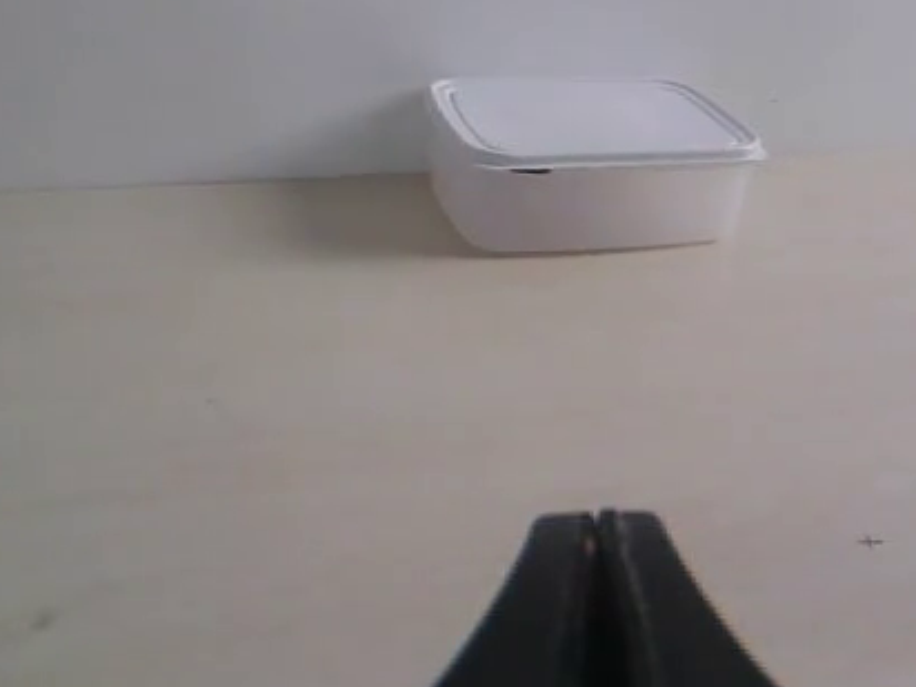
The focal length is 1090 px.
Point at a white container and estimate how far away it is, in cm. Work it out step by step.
Position in the image: (552, 163)
Endpoints: (432, 165), (752, 165)
Span in pixels = 752 - 432 = 320 px
Physical span ≈ 18.5 cm
Distance = focal length * physical span / span in pixels = 1090 * 18.5 / 320 = 63.0 cm
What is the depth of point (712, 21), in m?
0.722
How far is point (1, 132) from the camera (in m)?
0.601
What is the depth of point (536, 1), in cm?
67.2
